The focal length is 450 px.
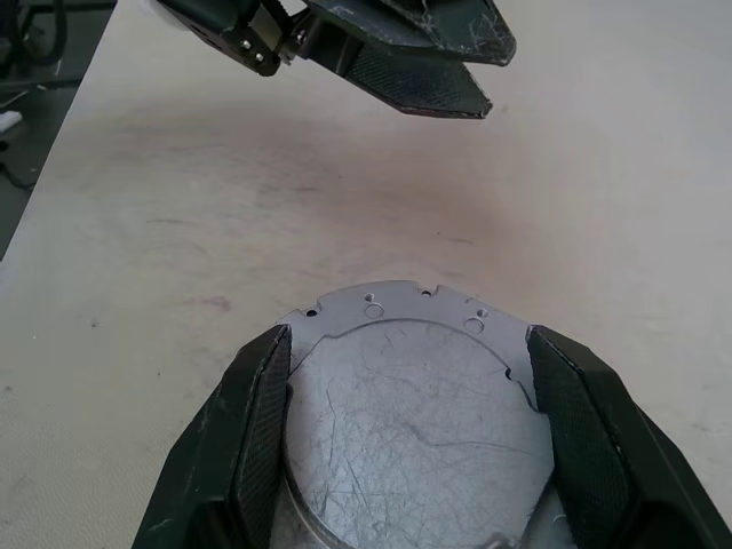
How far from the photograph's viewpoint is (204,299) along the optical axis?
0.497 feet

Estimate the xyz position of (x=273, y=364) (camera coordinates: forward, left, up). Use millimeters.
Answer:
(89, 17, -18)

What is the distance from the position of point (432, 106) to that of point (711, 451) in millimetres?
125

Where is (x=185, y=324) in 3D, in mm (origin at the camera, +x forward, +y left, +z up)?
(145, 56, -16)

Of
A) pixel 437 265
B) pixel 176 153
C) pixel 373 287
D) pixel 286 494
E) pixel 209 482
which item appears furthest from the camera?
pixel 176 153

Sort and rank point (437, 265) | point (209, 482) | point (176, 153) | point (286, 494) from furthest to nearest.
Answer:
point (176, 153) → point (437, 265) → point (286, 494) → point (209, 482)

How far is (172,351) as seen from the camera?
138mm

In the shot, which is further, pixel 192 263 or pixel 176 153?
pixel 176 153

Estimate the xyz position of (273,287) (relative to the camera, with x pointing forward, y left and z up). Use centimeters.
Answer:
(15.2, 2.9, -0.4)

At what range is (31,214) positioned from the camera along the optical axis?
185mm

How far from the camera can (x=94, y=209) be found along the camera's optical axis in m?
0.185

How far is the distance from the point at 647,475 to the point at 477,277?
0.314 ft

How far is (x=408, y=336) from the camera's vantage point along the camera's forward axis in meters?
0.107

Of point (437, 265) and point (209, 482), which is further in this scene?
point (437, 265)

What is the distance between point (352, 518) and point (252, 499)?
0.80 inches

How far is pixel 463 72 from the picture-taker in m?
0.131

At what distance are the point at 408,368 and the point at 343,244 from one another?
0.074 metres

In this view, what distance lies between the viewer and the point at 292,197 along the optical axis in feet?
0.606

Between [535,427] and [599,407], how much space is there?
19mm

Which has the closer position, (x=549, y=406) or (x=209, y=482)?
(x=209, y=482)

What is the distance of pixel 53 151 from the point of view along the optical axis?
213 millimetres

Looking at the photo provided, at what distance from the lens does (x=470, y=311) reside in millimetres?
113

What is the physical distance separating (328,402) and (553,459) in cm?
4.5
